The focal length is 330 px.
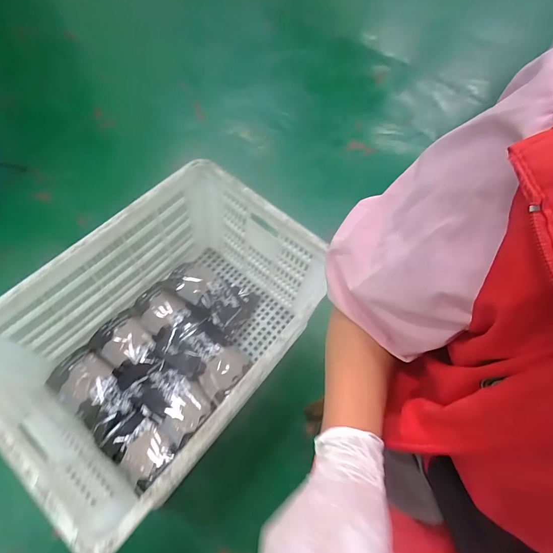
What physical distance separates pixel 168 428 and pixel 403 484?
566 millimetres

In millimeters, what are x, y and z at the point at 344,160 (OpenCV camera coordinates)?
(252, -438, 1248)

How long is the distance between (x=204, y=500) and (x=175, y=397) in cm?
22.8

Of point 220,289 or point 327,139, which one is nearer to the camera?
point 220,289

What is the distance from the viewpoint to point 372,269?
28.4 cm

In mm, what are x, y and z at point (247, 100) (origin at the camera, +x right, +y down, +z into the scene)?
(-126, -756, 1377)

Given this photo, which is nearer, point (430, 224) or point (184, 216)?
point (430, 224)

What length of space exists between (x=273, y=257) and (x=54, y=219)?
87.1cm

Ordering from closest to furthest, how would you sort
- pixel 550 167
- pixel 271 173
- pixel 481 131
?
pixel 550 167, pixel 481 131, pixel 271 173

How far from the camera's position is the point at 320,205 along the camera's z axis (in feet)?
4.45

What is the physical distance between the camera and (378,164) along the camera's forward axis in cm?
126.7

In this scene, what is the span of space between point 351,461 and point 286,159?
3.740ft

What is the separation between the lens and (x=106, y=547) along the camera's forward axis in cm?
42.4

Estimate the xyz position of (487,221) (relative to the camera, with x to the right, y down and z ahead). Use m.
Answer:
(0.114, -0.031, 0.188)

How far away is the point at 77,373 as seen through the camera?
0.77 meters

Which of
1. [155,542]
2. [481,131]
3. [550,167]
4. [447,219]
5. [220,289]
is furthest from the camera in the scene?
[220,289]

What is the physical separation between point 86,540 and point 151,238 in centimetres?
55.7

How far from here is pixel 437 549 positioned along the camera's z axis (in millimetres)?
331

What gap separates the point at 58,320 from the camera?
0.68 metres

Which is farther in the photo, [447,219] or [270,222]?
[270,222]

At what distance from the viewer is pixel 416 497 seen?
0.35 meters

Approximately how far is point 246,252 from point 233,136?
0.62 metres

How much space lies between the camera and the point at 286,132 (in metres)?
1.35
